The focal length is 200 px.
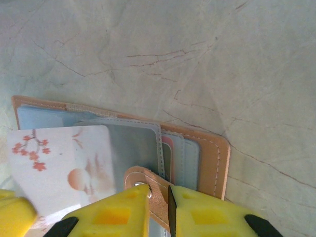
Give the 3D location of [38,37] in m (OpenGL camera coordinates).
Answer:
(-0.082, 0.055, -0.138)

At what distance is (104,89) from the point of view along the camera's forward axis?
11.2cm

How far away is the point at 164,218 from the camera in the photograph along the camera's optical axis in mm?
93

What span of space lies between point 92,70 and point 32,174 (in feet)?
0.211

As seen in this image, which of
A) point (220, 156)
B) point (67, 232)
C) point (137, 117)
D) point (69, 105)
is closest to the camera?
point (67, 232)

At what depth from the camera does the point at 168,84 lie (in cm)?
8.8

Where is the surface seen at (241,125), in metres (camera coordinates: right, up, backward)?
(0.031, -0.002, -0.075)

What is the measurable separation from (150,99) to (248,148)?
0.047 meters

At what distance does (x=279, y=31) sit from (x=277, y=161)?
0.043m

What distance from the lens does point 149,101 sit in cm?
9.7

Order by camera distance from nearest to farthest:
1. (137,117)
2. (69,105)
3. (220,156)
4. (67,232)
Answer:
(67,232)
(220,156)
(137,117)
(69,105)

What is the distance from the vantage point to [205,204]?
0.071 metres

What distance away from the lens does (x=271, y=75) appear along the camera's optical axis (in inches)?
2.59

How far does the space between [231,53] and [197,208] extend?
5.5 cm

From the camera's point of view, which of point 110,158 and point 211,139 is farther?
point 110,158

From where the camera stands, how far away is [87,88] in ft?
0.395

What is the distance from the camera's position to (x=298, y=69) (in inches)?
2.42

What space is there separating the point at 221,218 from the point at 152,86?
5.9cm

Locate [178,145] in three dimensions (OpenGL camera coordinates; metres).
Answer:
(0.009, -0.012, -0.088)

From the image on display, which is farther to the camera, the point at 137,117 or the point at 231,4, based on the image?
the point at 137,117

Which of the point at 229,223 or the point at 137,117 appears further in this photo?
the point at 137,117

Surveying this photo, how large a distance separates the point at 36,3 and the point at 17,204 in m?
0.122

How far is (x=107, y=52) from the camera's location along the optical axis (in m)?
0.105
